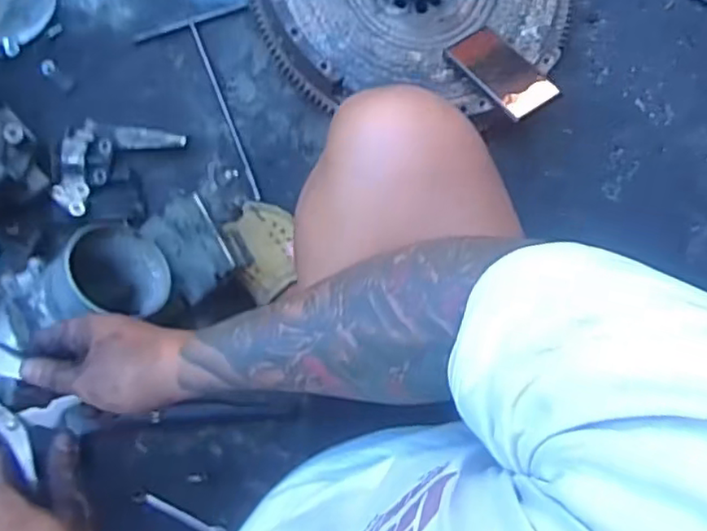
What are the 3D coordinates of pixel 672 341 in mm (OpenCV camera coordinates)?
(133, 32, 266)

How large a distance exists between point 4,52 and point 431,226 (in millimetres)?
723

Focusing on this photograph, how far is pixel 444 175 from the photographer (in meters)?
0.47

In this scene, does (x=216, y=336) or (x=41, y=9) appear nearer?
(x=216, y=336)

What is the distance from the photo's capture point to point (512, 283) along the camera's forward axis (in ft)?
1.17

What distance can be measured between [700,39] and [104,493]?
109.3 centimetres

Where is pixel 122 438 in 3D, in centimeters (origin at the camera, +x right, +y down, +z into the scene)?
(-29.3, 22.0, 82.0)

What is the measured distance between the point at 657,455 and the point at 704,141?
92.3cm

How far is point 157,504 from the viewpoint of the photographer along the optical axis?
2.671ft

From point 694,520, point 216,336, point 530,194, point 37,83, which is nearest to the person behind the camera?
point 694,520

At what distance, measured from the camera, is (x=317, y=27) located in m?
0.89

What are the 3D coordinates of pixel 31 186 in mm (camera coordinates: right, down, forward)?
(-407, -100, 818)

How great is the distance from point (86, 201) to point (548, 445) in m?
0.75

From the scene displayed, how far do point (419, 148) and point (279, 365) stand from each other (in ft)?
0.59

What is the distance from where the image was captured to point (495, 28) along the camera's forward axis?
0.94 metres

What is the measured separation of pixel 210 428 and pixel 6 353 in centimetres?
41.3

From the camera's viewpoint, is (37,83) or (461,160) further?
(37,83)

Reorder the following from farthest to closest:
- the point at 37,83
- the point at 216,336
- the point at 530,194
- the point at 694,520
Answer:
the point at 530,194, the point at 37,83, the point at 216,336, the point at 694,520

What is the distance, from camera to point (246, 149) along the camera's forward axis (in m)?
0.92

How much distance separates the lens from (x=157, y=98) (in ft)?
3.02

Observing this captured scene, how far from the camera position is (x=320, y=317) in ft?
1.39

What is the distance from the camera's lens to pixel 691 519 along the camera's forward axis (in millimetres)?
195

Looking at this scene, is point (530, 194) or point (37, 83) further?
point (530, 194)
